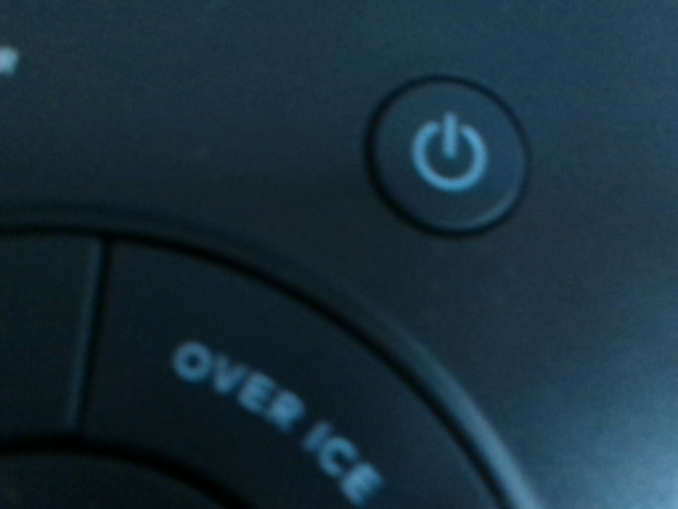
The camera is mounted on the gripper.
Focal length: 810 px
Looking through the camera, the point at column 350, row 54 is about six centimetres away.
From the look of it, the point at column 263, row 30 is six centimetres from the camera.
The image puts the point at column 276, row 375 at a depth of five centimetres.
